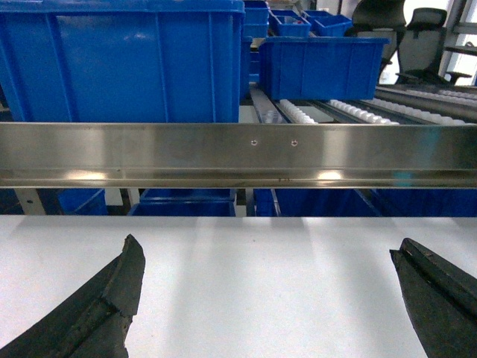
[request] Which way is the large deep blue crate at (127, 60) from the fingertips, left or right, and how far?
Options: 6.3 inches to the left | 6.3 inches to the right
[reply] 6.3 inches to the left
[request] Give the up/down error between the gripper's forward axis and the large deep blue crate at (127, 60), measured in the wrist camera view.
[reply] 0.5 inches up
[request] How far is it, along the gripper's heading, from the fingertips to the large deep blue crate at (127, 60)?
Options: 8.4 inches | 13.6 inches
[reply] 13.6 inches
